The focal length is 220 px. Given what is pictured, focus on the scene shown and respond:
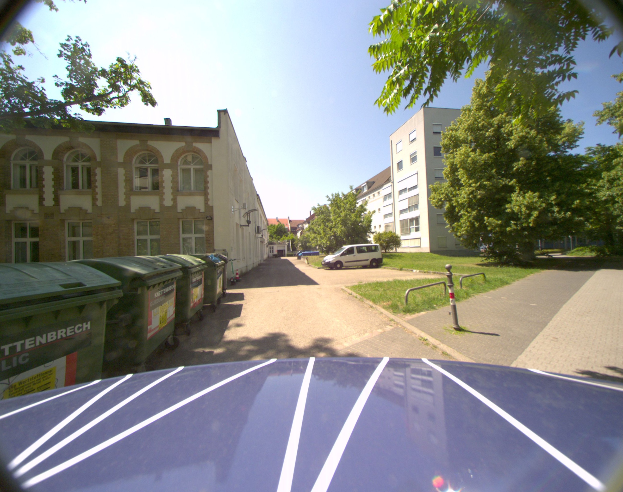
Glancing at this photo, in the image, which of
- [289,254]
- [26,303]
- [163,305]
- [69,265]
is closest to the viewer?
[26,303]

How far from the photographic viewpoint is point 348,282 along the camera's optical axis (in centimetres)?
1028

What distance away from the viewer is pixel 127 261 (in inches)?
415

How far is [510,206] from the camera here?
12278 millimetres

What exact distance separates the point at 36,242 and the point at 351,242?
2299cm

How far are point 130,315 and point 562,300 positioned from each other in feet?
30.8

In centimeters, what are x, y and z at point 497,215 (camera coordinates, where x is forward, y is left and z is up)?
(1338, -1132, 203)

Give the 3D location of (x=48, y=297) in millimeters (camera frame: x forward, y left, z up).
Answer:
(1655, 2001, -369)

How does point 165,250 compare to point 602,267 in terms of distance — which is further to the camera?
point 602,267

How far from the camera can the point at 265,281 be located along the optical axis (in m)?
11.6

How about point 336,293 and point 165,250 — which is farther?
point 165,250

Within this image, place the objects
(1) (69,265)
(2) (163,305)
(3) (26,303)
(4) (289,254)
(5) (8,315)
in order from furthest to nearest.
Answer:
(4) (289,254)
(1) (69,265)
(2) (163,305)
(3) (26,303)
(5) (8,315)

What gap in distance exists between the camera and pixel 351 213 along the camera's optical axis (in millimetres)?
29407

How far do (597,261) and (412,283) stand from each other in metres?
20.2

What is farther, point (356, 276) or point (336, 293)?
point (356, 276)

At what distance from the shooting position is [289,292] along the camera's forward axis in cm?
830

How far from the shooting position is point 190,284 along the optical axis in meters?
4.04

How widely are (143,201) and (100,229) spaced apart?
227cm

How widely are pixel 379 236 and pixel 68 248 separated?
30.0m

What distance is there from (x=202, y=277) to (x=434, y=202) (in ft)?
54.5

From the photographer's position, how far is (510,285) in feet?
26.6

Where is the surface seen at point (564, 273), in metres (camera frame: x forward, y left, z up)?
(10.88, -12.50, -1.25)

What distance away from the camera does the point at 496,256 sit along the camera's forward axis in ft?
48.6
